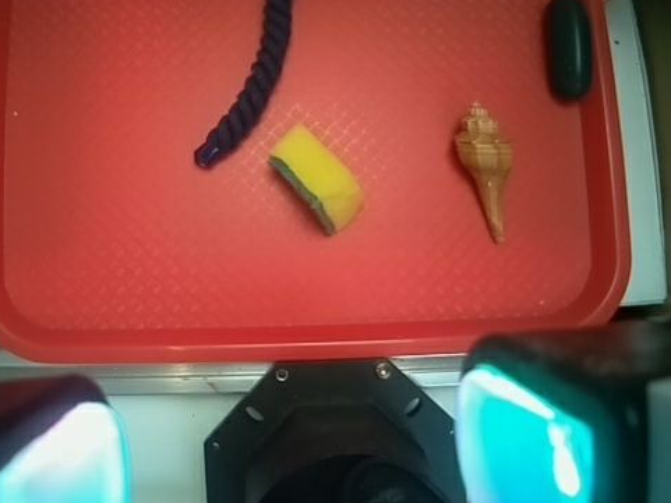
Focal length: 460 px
Prompt: Distance of pixel (624, 91) relative to pixel (156, 482) in mm?
Response: About 400 mm

Prompt: Depth of pixel (279, 351) from the viewer in mm?
Response: About 268 mm

Prompt: In this picture, how far from the camera is pixel (507, 268) in mm?
Response: About 298 mm

